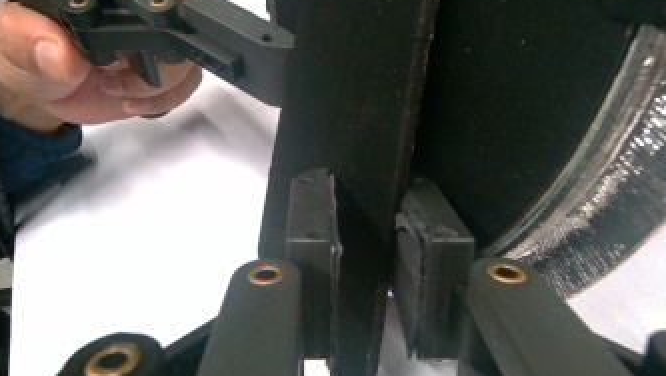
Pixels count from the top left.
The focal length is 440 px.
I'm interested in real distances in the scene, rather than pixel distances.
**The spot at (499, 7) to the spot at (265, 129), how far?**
about 15.0 cm

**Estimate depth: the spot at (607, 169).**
about 8.8 cm

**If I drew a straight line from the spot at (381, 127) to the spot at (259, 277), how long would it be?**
about 3.7 cm

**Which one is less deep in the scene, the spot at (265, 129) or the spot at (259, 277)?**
the spot at (259, 277)

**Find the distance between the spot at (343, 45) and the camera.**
about 9.2 cm

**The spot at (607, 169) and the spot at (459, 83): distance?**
about 3.5 cm

